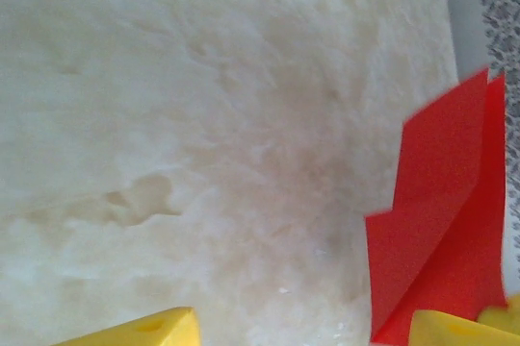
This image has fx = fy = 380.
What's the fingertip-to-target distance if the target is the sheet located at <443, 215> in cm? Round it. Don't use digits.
seventeen centimetres
